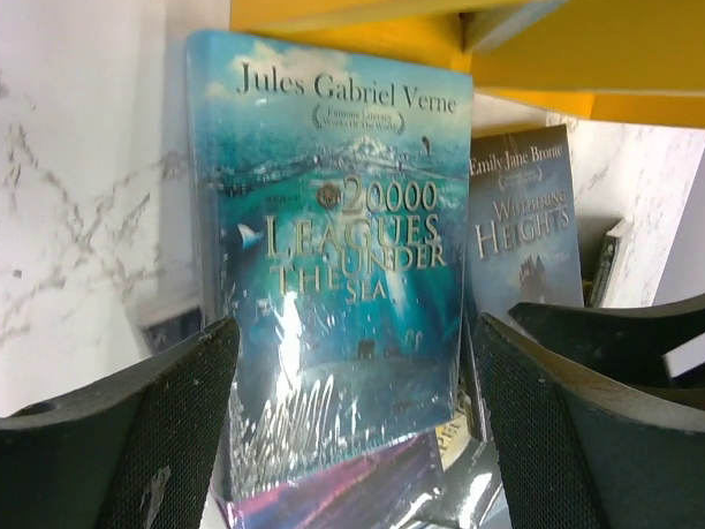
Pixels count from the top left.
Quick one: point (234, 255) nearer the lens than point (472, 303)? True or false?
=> true
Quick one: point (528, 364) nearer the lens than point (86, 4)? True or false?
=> true
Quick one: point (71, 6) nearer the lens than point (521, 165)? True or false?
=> true
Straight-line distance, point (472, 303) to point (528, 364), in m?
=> 0.22
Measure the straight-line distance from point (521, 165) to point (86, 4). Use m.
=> 0.28
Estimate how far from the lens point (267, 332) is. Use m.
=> 0.21
